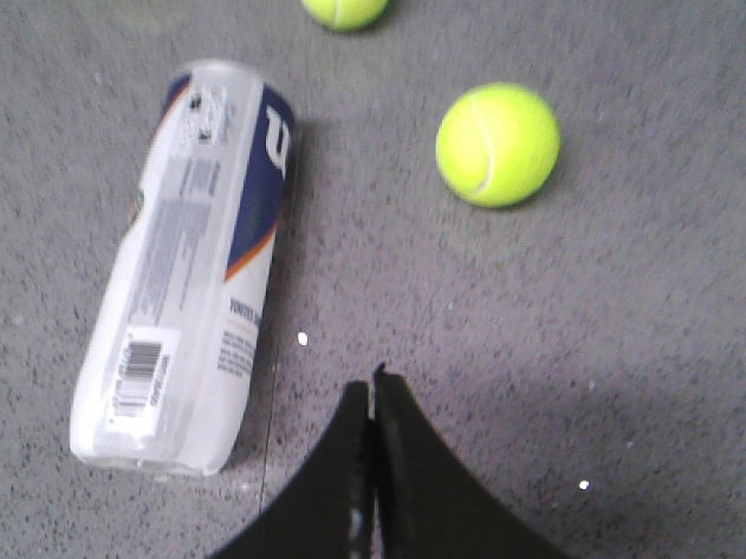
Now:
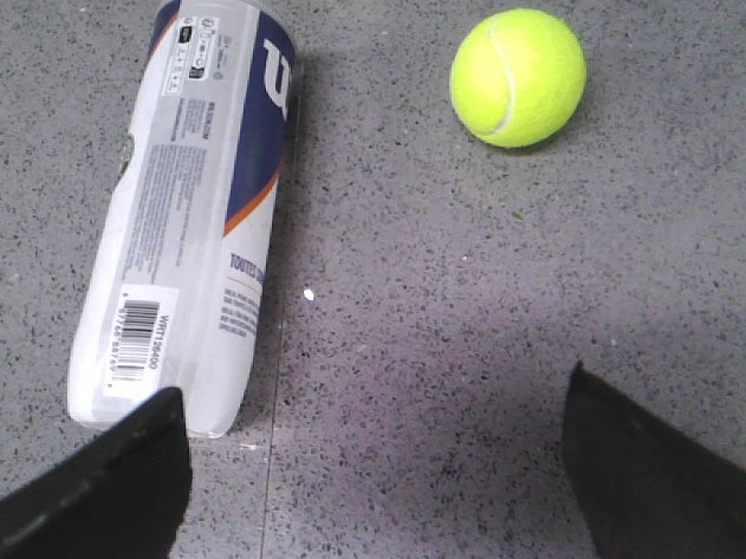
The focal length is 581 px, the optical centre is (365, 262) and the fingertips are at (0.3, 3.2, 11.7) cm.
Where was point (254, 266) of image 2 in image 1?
[252, 311]
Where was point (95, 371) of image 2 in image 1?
[98, 407]
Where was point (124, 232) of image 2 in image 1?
[131, 278]
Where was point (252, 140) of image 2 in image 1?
[253, 196]
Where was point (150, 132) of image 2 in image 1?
[160, 189]
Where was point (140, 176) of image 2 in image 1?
[148, 227]
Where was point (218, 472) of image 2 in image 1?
[210, 509]
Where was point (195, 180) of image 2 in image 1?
[200, 232]
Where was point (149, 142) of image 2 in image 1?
[158, 197]
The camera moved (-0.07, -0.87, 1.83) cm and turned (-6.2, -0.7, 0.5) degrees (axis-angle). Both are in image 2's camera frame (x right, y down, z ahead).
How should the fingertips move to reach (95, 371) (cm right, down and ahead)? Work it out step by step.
Match in image 1: (98, 407)
Lens distortion: small
With the camera's turn undone = (98, 407) rotated by (6.2, 0.7, -0.5) degrees = (113, 343)
Parallax in y = 343 - 371 = -28 px
Pixels from centre = 343 - 262 = 81 px
Depth = (focal length · move down - pixels from centre · move ahead) / parallax = (581 · (-0.87) - 81 · 1.83) / (-28) = (-505.47 - 148.23) / (-28) = -653.7 / (-28) = 23.3 cm
Right of the camera = (x - centre x) · depth / focal length = (95 - 365) · 23.3 / 581 = -10.8 cm
Down from the camera = (y - centre y) · depth / focal length = (371 - 262) · 23.3 / 581 = 4.4 cm
Offset = (right, down, depth) - fingertips = (-10.8, 4.4, 23.3) - (0.3, 3.2, 11.7) = (-11.1, 1.2, 11.6) cm
Is that point where the fingertips would close? no
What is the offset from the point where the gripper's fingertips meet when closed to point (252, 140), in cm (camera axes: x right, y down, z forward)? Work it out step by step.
Match in image 1: (253, 196)
Lens distortion: small
With the camera's turn undone = (253, 196) rotated by (6.2, 0.7, -0.5) degrees = (258, 132)
Parallax in y = 132 - 140 = -8 px, too small to triangulate
Depth ≈ 27.7 cm
Right of the camera = (x - centre x) · depth / focal length = (252 - 365) · 27.7 / 581 = -5.4 cm
Down from the camera = (y - centre y) · depth / focal length = (140 - 262) · 27.7 / 581 = -5.8 cm
Offset = (right, down, depth) - fingertips = (-5.4, -5.8, 27.7) - (0.3, 3.2, 11.7) = (-5.7, -9.0, 16.0) cm
Is that point where the fingertips would close? no
